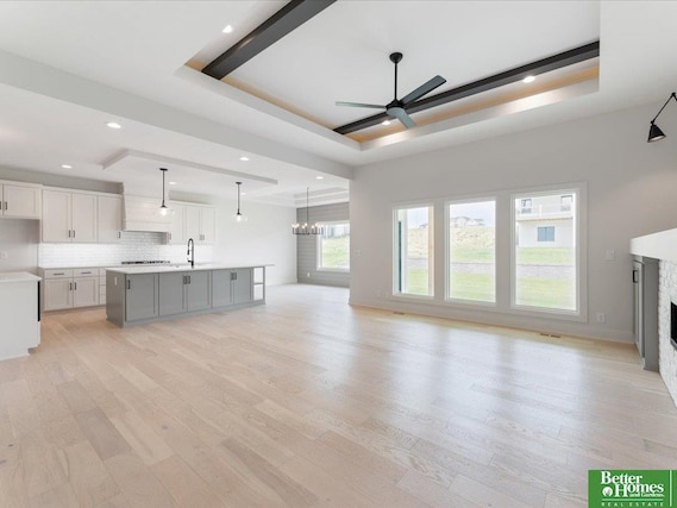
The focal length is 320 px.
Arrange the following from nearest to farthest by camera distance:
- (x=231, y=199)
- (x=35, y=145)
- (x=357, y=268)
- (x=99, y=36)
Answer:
(x=99, y=36) < (x=35, y=145) < (x=357, y=268) < (x=231, y=199)

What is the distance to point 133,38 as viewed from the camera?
2897 mm

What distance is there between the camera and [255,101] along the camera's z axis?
4.24m

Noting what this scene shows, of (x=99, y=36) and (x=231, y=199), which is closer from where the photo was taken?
(x=99, y=36)

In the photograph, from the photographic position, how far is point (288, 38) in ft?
10.6

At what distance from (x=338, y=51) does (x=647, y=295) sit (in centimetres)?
402

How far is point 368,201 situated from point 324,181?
1.21 metres

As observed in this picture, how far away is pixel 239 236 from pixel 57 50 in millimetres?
7331

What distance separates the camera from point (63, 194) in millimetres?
6767

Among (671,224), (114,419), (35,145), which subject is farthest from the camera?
(35,145)

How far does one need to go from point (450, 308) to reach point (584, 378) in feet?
9.06

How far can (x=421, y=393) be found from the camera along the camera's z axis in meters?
2.74

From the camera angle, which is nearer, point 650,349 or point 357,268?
point 650,349

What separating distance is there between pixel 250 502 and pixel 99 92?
13.9 feet

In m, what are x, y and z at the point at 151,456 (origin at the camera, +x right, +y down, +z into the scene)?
(-1.12, 1.22, 1.99)

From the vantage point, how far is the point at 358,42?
3.25 meters

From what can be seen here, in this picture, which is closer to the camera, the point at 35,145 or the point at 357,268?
the point at 35,145

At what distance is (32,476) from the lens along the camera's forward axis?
1.85m

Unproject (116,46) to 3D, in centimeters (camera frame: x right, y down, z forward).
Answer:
(-200, -187, 301)

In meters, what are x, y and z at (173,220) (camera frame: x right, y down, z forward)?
(-4.13, -0.84, 8.31)

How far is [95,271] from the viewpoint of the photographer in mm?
7056

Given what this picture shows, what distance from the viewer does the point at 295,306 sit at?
708 cm

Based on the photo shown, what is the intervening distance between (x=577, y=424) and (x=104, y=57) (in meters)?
5.08
